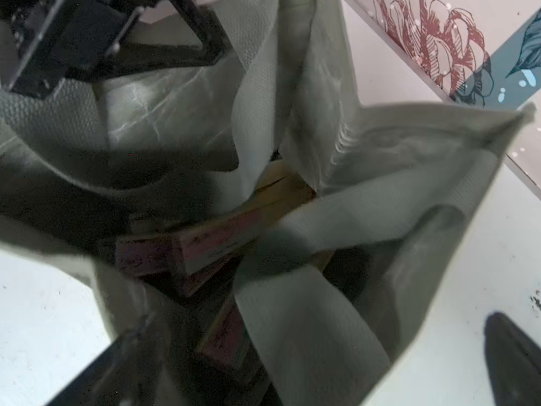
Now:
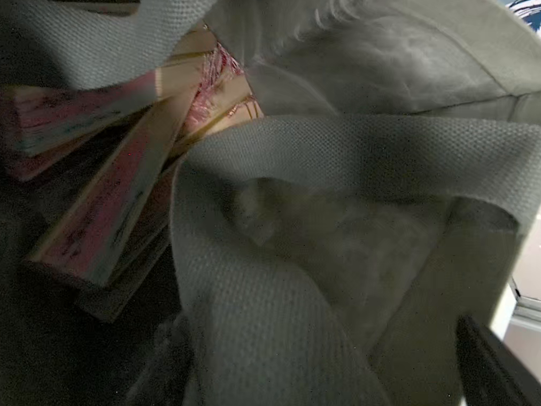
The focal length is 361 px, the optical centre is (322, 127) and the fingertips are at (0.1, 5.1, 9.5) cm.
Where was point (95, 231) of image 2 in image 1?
[232, 329]
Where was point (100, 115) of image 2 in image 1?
[227, 245]
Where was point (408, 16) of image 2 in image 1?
[381, 128]
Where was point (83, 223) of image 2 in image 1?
[224, 325]
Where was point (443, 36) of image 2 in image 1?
[414, 127]
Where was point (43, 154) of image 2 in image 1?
[197, 275]
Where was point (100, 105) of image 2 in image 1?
[227, 238]
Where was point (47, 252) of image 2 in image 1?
[204, 345]
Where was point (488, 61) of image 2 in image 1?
[453, 128]
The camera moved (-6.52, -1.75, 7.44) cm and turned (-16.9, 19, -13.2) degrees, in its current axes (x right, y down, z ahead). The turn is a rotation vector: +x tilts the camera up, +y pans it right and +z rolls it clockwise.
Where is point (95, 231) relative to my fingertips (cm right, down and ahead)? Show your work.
Same point in image 1: (232, 329)
Lens distortion: small, but non-square pixels can throw off triangulation
Depth ~ 19.1 cm
Right of the camera ~ -12.0 cm
Down from the camera ~ 5.1 cm
Offset = (right, down, depth) - fingertips = (-12.0, 5.1, 19.1) - (0.1, 5.1, 9.5) = (-12.1, 0.0, 9.6) cm
Between the fingers? no
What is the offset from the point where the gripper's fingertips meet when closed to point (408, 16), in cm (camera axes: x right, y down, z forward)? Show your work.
Same point in image 1: (381, 128)
Lens distortion: small
With the camera's turn undone = (381, 128) rotated by (16.9, -19, 13.2) degrees = (271, 18)
Shift in x = 271 - 408 = -137 px
Pixels from centre = 271 - 322 = -51 px
Depth = (focal length * move right - pixels from centre * move ahead) / shift = (361 * (-6.52) - (-51) * 7.44) / (-137) = (-2353.72 - (-379.44)) / (-137) = -1974.28 / (-137) = 14.4 cm
Right of the camera ~ 3.4 cm
Down from the camera ~ -4.1 cm
Offset = (right, down, depth) - fingertips = (3.4, -4.1, 14.4) - (0.1, 5.1, 9.5) = (3.3, -9.2, 4.9) cm
Between the fingers? no
